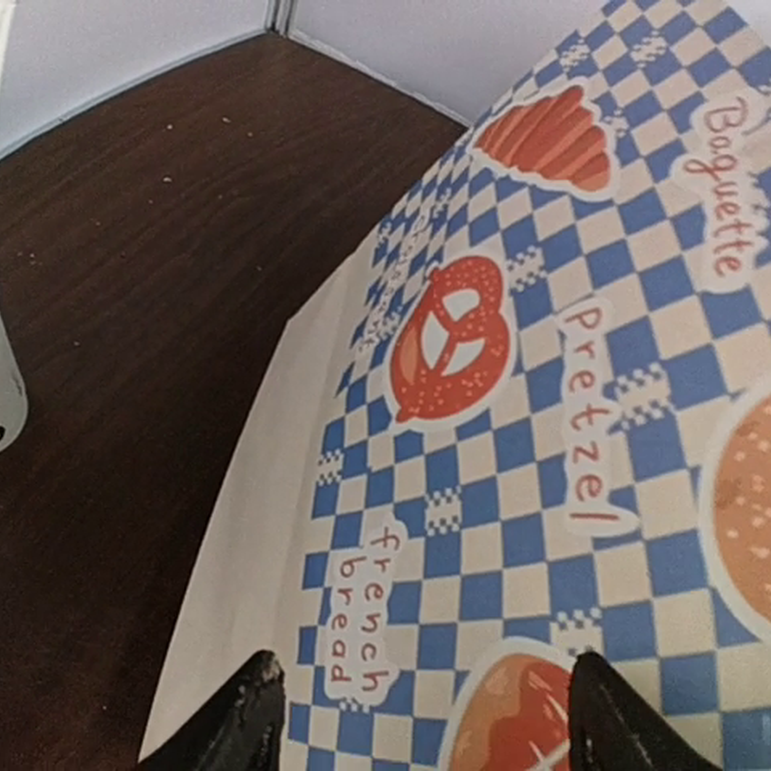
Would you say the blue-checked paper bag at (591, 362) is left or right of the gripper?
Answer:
Should be right.
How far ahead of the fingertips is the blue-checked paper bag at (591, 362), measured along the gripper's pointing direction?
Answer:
About 5.4 cm.
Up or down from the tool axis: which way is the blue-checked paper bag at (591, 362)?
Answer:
The gripper should go up.
